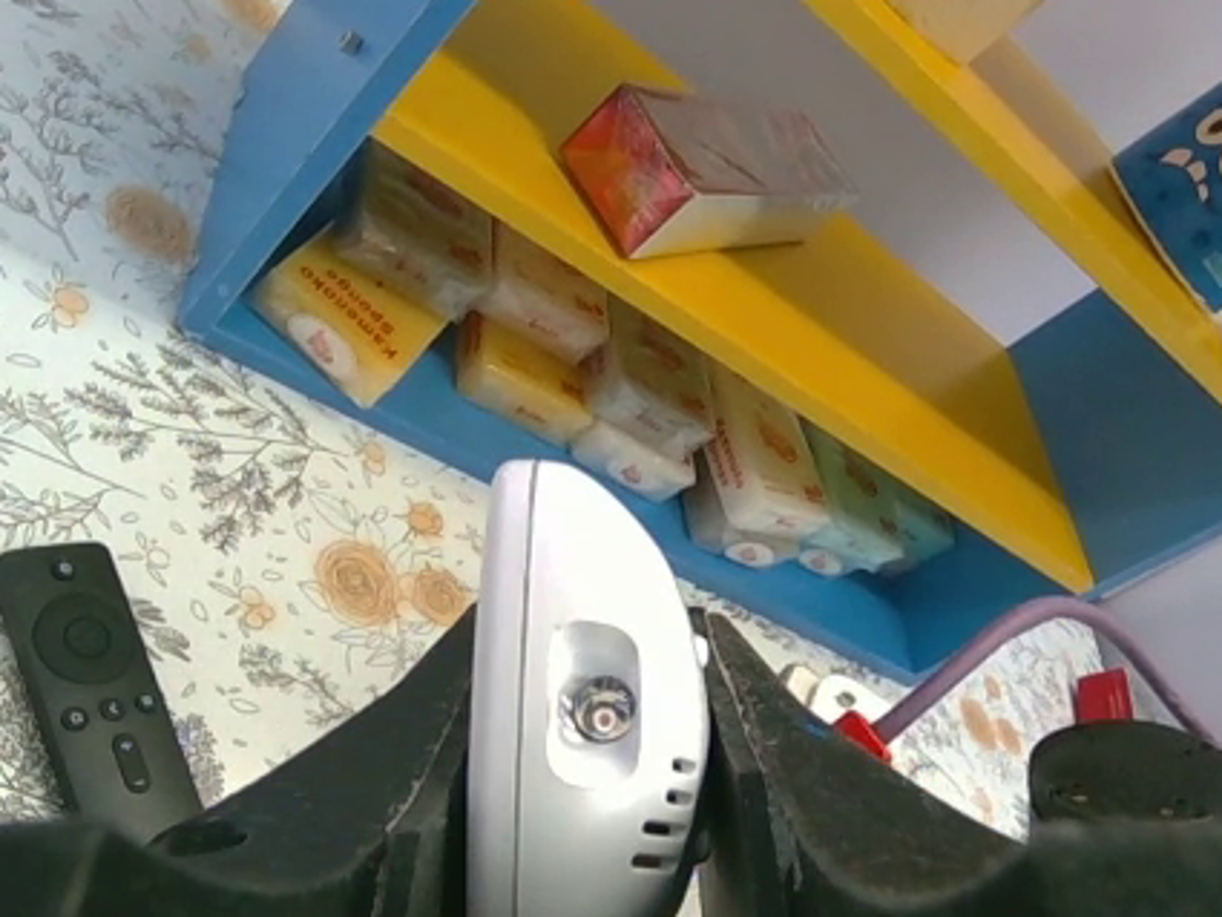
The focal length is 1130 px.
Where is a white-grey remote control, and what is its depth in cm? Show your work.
Position in the image: (576, 748)
Endpoints: (471, 734), (706, 744)
Apparent size = sqrt((706 - 471)**2 + (744 - 734)**2) = 235 px
Physical size ~ 1.9 cm
Distance = focal length * physical size / apparent size = 1130 * 1.9 / 235 = 9.1 cm
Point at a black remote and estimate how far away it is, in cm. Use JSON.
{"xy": [99, 679], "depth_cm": 35.6}
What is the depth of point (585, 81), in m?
0.514
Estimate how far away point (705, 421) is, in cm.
58.9
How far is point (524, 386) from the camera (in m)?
0.552
